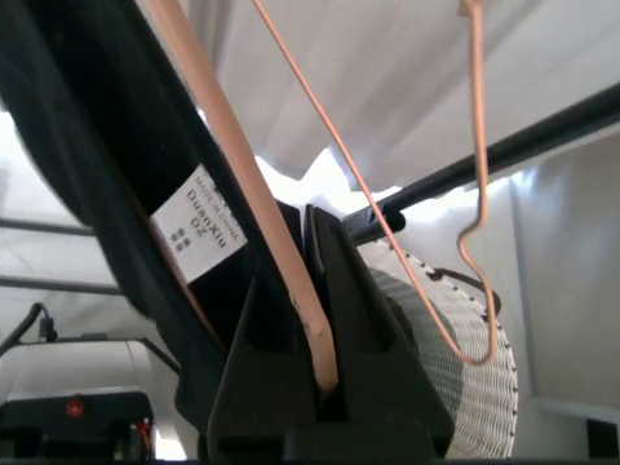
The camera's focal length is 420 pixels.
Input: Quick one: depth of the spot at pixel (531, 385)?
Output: 1.4 m
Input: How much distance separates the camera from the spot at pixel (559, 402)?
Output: 1.3 m
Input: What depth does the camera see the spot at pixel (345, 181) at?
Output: 1.3 m
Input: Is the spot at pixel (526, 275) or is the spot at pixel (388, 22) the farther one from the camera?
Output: The spot at pixel (526, 275)
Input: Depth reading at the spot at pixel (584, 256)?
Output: 1.3 m
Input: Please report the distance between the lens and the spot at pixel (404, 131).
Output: 1.0 m
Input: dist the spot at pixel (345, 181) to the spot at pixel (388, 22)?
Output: 0.6 m
